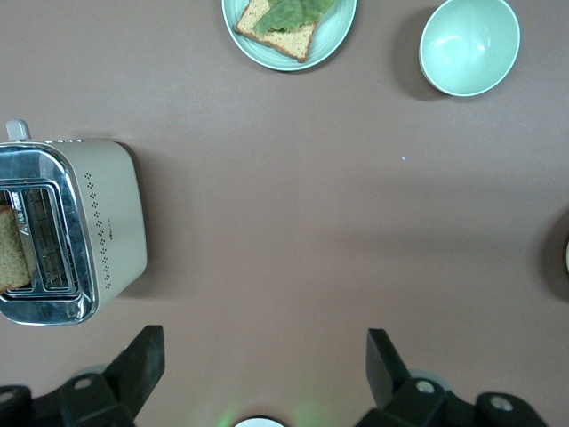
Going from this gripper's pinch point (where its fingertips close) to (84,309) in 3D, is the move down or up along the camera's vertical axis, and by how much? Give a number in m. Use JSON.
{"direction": "down", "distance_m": 0.067}

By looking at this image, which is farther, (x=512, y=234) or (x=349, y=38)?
(x=512, y=234)

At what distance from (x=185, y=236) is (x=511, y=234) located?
0.568 m

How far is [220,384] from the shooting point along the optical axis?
2.244 ft

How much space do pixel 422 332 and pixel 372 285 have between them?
13.4 cm

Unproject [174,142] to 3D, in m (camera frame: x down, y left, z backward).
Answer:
(-0.126, 0.190, -0.579)

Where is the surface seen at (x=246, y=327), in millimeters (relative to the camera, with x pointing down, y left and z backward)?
(209, 77, -653)

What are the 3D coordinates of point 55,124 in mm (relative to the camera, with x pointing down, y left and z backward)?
(-157, 395, -582)

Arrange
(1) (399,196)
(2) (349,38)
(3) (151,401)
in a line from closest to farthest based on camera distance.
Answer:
(2) (349,38), (1) (399,196), (3) (151,401)

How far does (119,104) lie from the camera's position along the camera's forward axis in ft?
1.867

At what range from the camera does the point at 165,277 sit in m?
0.637

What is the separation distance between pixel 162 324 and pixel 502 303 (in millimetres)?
632

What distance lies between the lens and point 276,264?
0.620m

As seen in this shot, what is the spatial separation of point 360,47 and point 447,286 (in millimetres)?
431

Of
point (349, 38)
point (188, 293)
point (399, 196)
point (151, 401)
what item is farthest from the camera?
point (151, 401)

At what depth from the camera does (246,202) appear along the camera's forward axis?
596mm

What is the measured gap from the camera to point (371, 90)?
1.788 feet

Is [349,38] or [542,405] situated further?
[542,405]

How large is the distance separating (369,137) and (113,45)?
0.438 m

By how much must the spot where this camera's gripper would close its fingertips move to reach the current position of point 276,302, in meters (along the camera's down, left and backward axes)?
(0.096, 0.009, -0.473)

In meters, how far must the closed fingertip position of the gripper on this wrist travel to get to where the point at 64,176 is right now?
0.387

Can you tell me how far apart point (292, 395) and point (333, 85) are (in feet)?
1.910

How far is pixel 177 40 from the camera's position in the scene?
54.2cm

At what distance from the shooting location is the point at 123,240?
0.528 meters

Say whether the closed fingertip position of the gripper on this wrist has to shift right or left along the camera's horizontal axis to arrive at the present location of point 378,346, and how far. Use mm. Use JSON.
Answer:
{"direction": "right", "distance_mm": 45}

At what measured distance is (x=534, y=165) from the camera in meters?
0.558
